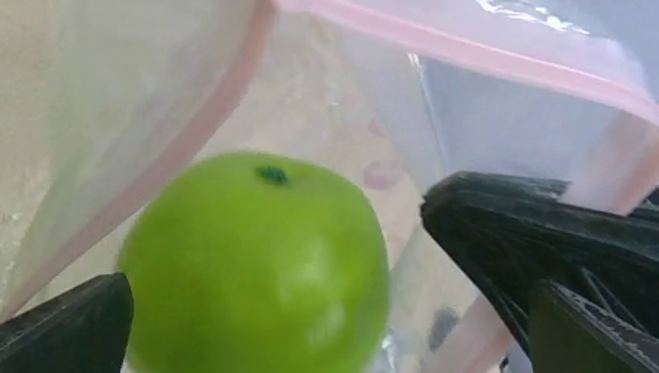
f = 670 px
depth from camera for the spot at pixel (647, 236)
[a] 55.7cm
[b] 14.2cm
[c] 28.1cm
b
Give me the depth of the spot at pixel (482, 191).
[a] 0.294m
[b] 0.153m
b
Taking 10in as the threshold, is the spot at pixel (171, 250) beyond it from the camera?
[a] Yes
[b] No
b
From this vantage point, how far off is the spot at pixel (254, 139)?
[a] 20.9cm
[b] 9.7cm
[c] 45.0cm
c
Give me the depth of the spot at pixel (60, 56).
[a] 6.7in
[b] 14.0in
b
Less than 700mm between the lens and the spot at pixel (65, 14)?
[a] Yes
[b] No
a
